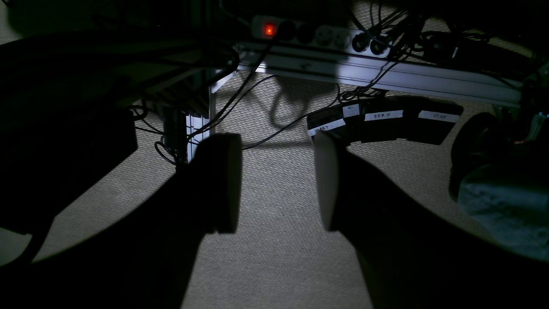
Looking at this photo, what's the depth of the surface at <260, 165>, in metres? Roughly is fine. 0.65
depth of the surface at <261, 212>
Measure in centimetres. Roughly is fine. 72
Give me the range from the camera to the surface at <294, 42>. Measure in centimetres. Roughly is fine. 47
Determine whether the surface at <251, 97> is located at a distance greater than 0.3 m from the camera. yes
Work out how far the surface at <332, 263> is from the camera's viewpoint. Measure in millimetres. 834
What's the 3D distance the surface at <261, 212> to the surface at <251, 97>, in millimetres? 349
